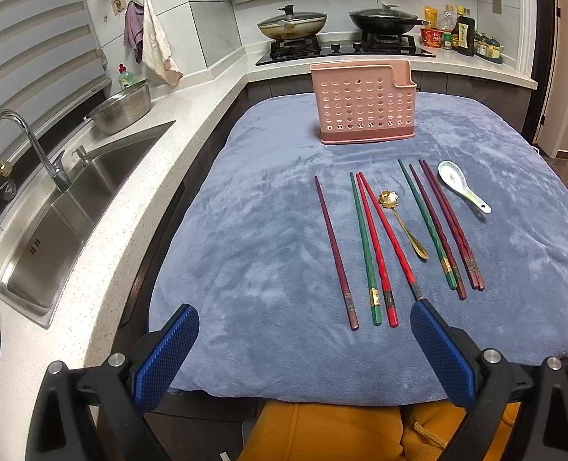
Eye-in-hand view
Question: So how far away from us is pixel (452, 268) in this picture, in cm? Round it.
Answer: 25

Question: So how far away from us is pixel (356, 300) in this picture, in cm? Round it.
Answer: 26

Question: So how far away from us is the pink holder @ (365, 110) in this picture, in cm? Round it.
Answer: 40

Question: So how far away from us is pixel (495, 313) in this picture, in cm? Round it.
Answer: 20

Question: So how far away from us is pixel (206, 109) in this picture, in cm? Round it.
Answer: 61

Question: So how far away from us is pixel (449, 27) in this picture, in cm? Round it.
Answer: 87

